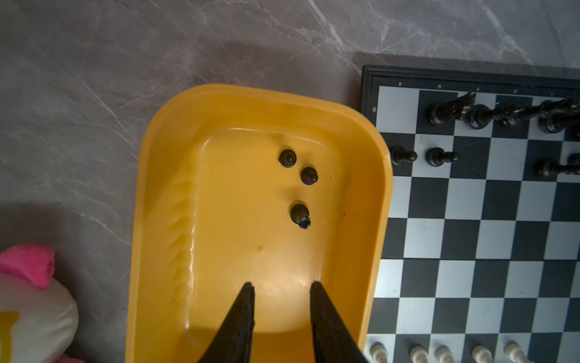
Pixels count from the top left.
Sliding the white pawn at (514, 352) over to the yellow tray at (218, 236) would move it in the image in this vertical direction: up.
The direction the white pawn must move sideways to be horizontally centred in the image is left.
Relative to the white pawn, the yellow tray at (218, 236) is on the left in the image.
